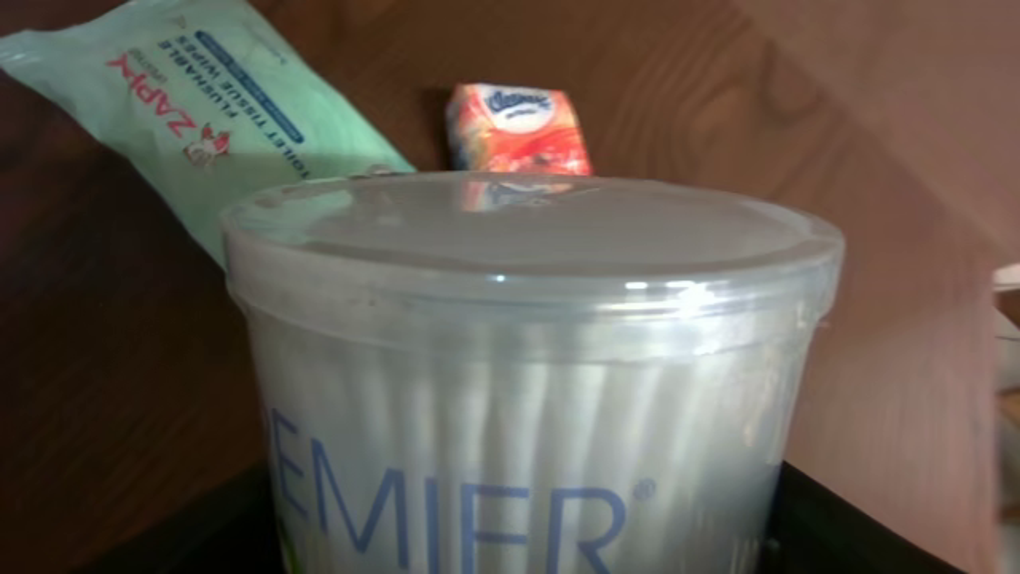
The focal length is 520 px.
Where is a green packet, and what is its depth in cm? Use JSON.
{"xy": [176, 77], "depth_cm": 16.3}
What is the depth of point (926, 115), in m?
0.396
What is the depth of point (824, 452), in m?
0.266
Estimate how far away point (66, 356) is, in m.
0.151
